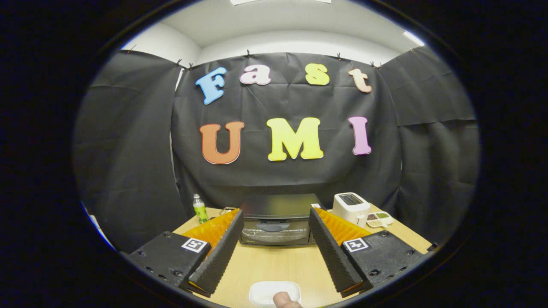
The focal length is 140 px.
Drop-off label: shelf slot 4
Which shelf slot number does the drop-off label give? The drop-off label gives shelf slot 4.
Find the difference in distance from the camera, the spot at [275, 162] versus the spot seen at [276, 218]. 436 mm.
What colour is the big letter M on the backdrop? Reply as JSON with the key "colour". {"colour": "yellow"}
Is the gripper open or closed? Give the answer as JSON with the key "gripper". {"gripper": "open"}
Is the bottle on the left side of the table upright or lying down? The bottle is standing upright.
